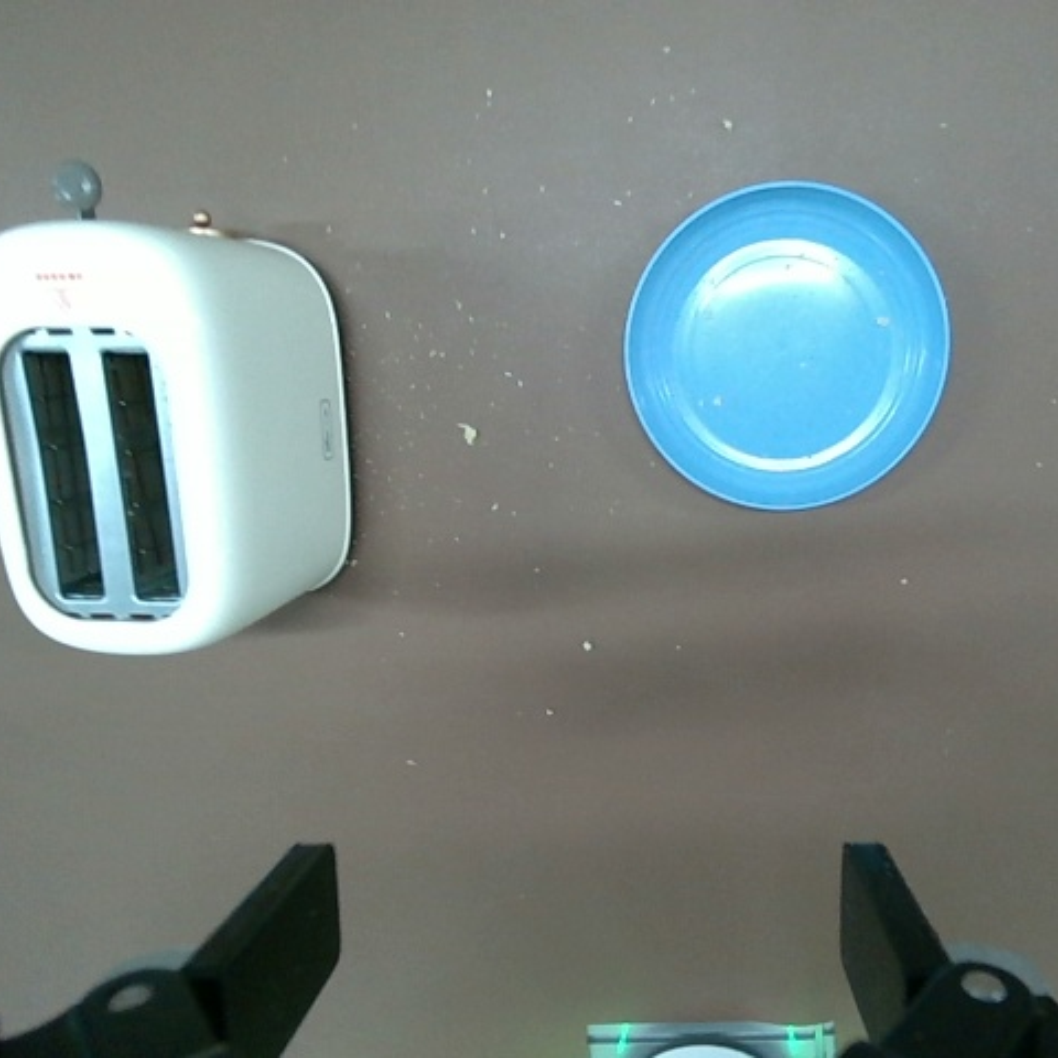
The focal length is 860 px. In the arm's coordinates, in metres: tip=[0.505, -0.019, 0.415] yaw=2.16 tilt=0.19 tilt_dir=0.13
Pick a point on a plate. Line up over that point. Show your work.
Plate: at (787, 340)
Where the gripper would land: (683, 475)
Gap right in the image: about 0.066 m
Gap up in the image: about 0.083 m
Image right, in the arm's axes = (cos(yaw), sin(yaw)) = (cos(2.16), sin(2.16)) = (-0.556, 0.831)
Image up, in the arm's axes = (-sin(yaw), cos(yaw)) = (-0.831, -0.556)
Move = gap right * image right + gap up * image up = 0.066 * (-0.556, 0.831) + 0.083 * (-0.831, -0.556) = (-0.106, 0.009) m
Target = tip + move = (0.505, -0.019) + (-0.106, 0.009) = (0.399, -0.010) m
Distance to move = sqrt((-0.106)^2 + 0.009^2) = 0.106 m
Lined up already (within 0.02 m)? 0.106 >= 0.02, so no
